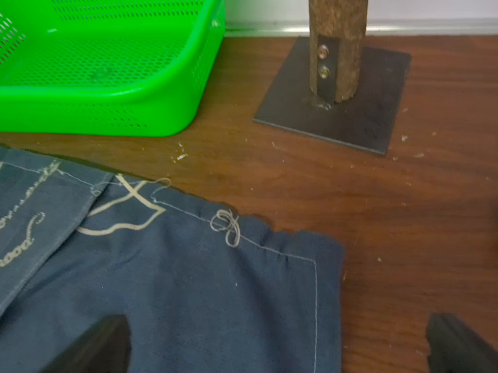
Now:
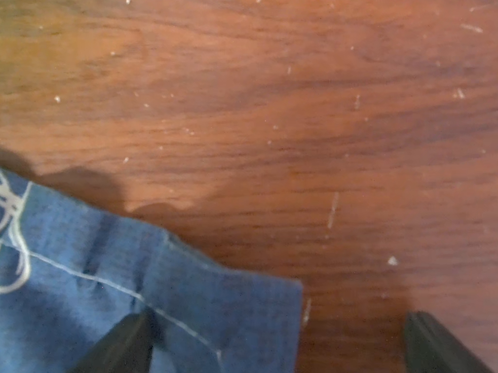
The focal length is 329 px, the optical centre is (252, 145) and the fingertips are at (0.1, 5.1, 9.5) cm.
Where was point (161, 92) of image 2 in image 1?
[291, 191]
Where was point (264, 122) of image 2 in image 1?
[331, 205]
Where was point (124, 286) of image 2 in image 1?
[275, 250]
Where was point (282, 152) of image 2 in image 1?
[337, 216]
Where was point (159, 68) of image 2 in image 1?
[291, 183]
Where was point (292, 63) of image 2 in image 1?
[342, 187]
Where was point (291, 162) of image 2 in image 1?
[340, 220]
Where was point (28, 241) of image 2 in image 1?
[240, 231]
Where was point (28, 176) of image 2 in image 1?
[237, 213]
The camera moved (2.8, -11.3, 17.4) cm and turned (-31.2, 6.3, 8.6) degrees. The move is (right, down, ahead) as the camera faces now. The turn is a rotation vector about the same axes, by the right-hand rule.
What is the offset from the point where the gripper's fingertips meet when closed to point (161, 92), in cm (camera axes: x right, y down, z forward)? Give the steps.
Same point in image 1: (291, 191)
Lens distortion: small, but non-square pixels can throw off triangulation
Depth by eye ≈ 11.4 cm
Right of the camera = (x − centre x) × depth / focal length = (161 − 252) × 11.4 / 329 = -3.2 cm
Down from the camera = (y − centre y) × depth / focal length = (92 − 145) × 11.4 / 329 = -1.8 cm
From the fingertips = (right, down, depth) − fingertips = (-3.2, -1.8, 11.4) − (0.1, 5.1, 9.5) = (-3.3, -6.9, 1.9) cm
If I closed now, would that point be between the fingertips? no
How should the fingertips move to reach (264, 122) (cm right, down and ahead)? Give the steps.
Same point in image 1: (331, 205)
Lens distortion: small, but non-square pixels can throw off triangulation
Depth by eye ≈ 11.0 cm
Right of the camera = (x − centre x) × depth / focal length = (264 − 252) × 11.0 / 329 = 0.4 cm
Down from the camera = (y − centre y) × depth / focal length = (122 − 145) × 11.0 / 329 = -0.8 cm
From the fingertips = (right, down, depth) − fingertips = (0.4, -0.8, 11.0) − (0.1, 5.1, 9.5) = (0.3, -5.9, 1.5) cm
If I closed now, would that point be between the fingertips? no
